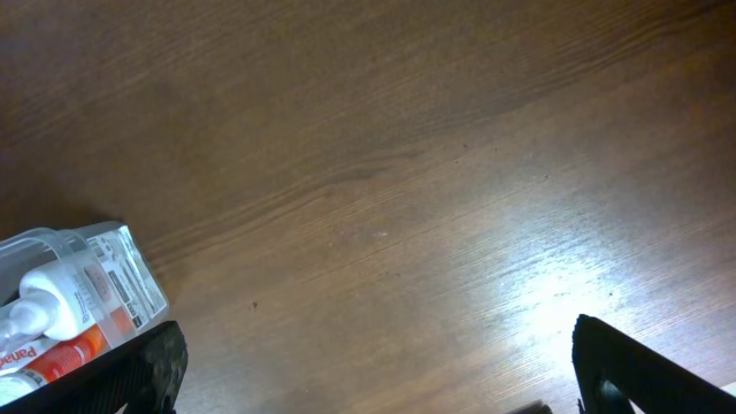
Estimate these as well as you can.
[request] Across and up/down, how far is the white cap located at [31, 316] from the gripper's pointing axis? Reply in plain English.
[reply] The sideways and vertical offset from the gripper's axis to the white cap located at [31, 316] is 24.5 cm left and 11.5 cm down.
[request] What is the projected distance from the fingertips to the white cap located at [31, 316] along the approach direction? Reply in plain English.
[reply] The axial distance from the jaws to the white cap located at [31, 316] is 13.9 cm.
